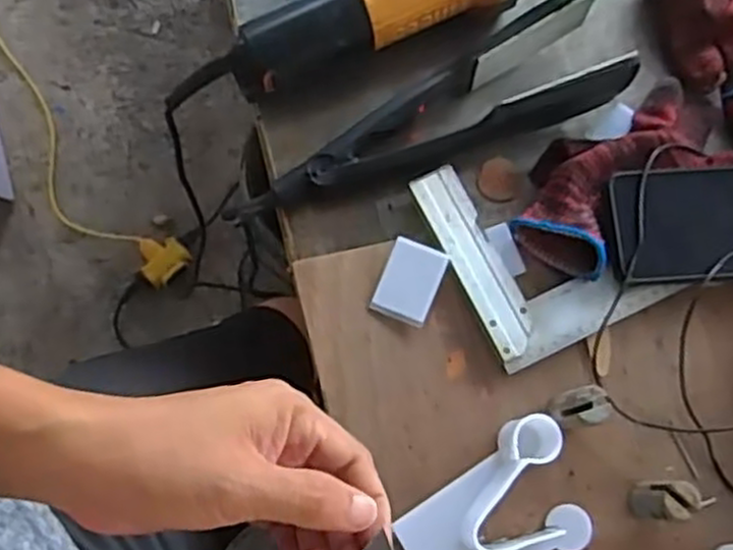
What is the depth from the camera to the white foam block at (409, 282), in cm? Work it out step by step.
Opposite edges: (424, 245), (394, 319)
Physical span across the line of sight ≈ 5.6 cm
Apparent span = √((424 - 394)² + (319 - 245)²) = 80 px
Focal length ≈ 780 px
Depth = focal length · physical span / apparent span = 780 · 5.6 / 80 = 54.6 cm
